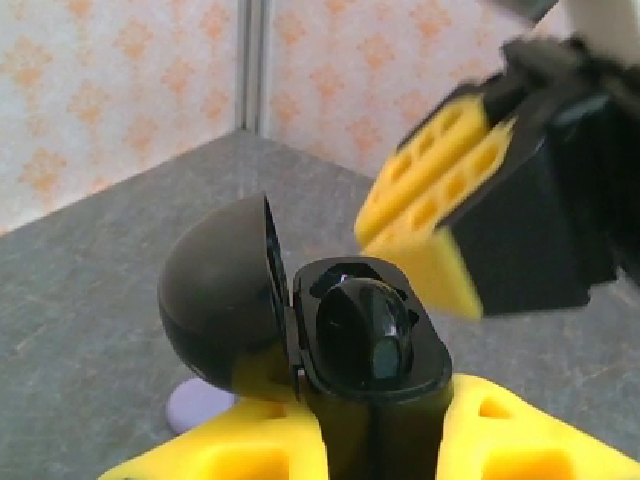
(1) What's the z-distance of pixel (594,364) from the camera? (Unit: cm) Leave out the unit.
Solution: 55.9
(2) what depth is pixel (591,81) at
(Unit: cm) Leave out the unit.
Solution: 16.3
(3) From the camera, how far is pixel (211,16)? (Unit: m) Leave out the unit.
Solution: 0.820
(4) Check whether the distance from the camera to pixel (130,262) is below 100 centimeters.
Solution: Yes
